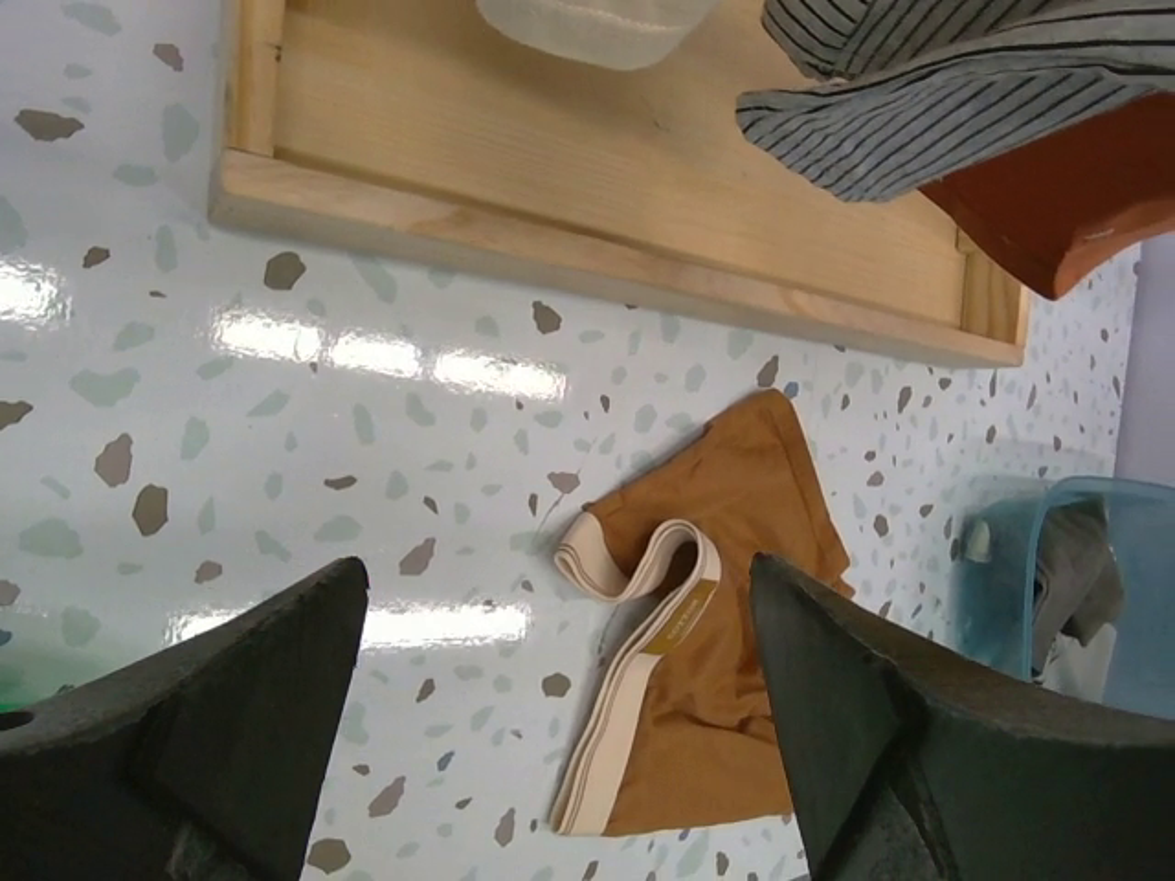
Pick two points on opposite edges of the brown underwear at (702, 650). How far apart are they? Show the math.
Real size: about 26.0 cm
Opposite edges: (700, 825), (706, 428)
Size in pixels = sqrt((706 - 700)^2 + (825 - 428)^2) = 397 px
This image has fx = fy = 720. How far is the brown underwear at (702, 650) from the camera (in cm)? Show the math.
Depth = focal length * real size / size in pixels = 720 * 26.0 / 397 = 47.2 cm
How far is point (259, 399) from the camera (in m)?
0.30
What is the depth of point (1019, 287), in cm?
55.4
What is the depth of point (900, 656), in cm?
9.0
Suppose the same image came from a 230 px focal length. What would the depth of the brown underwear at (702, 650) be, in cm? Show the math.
Depth = focal length * real size / size in pixels = 230 * 26.0 / 397 = 15.1 cm
